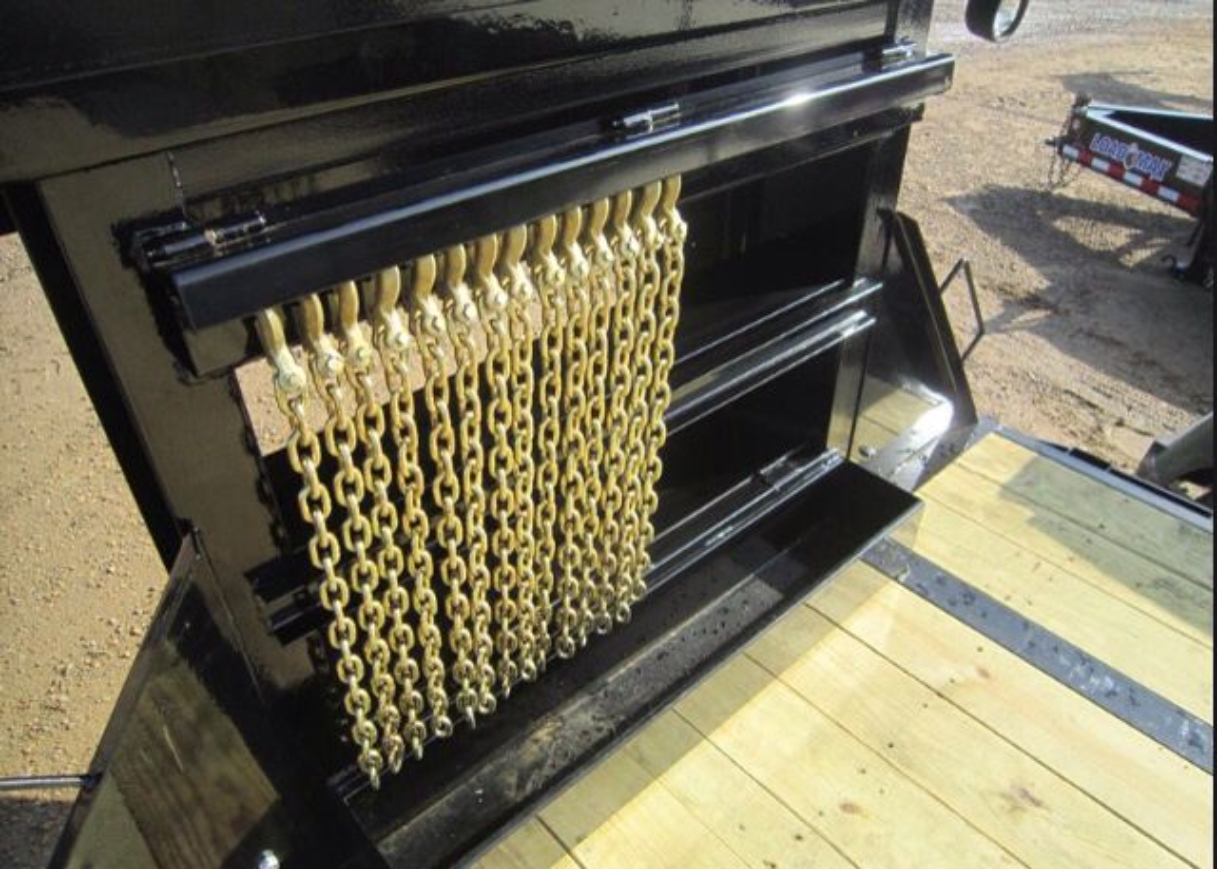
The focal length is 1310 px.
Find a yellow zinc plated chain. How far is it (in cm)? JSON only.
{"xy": [413, 512], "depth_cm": 170.8}
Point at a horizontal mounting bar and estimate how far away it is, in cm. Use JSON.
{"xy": [531, 187], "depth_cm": 157.0}
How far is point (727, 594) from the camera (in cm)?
238.8
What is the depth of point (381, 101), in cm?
149.2
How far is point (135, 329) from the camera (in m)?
1.44
